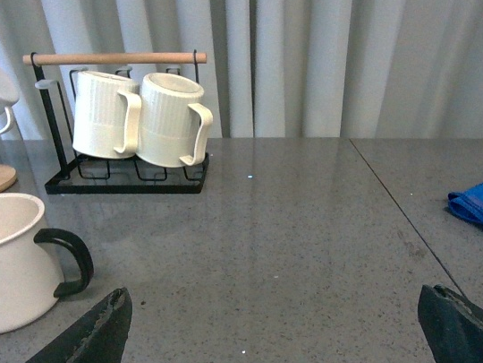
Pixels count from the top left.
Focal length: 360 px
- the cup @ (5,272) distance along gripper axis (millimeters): 130
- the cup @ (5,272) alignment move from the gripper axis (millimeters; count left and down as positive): [+180, +100]
